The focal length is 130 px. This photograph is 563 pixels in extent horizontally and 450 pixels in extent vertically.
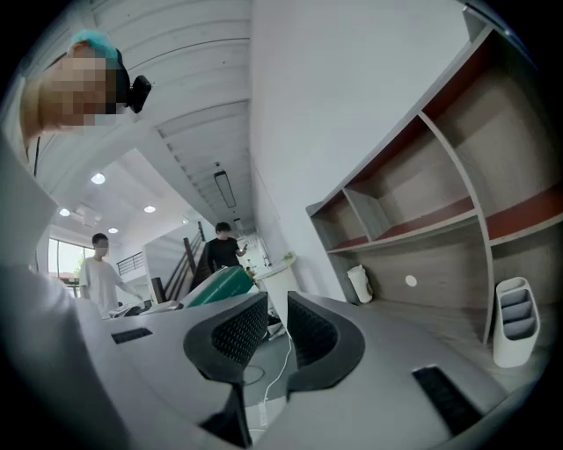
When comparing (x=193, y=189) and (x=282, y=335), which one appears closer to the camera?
(x=282, y=335)

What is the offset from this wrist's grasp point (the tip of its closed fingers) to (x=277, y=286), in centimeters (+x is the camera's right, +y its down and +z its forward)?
(-2.3, 55.4, 114.6)

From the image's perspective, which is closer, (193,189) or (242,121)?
(242,121)

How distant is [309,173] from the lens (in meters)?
0.803

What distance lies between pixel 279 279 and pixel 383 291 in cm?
94.0

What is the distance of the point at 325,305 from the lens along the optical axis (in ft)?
0.251

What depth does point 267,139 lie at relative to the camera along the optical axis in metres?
1.185

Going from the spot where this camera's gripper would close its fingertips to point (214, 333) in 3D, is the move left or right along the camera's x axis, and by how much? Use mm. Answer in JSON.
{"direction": "left", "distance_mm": 26}

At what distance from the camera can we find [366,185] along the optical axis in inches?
17.21

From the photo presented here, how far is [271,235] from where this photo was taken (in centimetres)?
278.9

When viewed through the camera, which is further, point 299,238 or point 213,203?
point 213,203

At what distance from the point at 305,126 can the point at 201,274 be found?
4762 millimetres

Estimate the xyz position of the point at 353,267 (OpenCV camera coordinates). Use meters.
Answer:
(0.406, 0.237, 0.669)

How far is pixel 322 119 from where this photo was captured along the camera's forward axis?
0.509 m

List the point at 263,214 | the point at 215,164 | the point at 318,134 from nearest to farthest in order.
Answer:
the point at 318,134
the point at 215,164
the point at 263,214

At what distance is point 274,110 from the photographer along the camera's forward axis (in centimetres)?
85.5

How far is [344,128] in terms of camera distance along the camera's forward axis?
43.2cm

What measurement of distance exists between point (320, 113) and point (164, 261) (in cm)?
448.6

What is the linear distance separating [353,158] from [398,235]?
34.6 cm

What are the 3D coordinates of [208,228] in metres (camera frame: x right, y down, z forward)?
(-2.658, 0.138, 4.580)

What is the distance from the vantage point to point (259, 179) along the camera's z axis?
79.79 inches

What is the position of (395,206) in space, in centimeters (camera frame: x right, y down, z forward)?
(39.5, -6.6, 37.0)

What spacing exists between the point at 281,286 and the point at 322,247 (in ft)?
1.971

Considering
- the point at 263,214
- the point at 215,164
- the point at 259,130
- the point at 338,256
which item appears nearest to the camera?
the point at 338,256

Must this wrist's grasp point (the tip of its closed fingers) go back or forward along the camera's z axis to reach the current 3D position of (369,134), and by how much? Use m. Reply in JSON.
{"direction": "forward", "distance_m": 0.246}

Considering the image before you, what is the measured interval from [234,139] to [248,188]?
1.462m

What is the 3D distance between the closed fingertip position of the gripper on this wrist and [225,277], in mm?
152
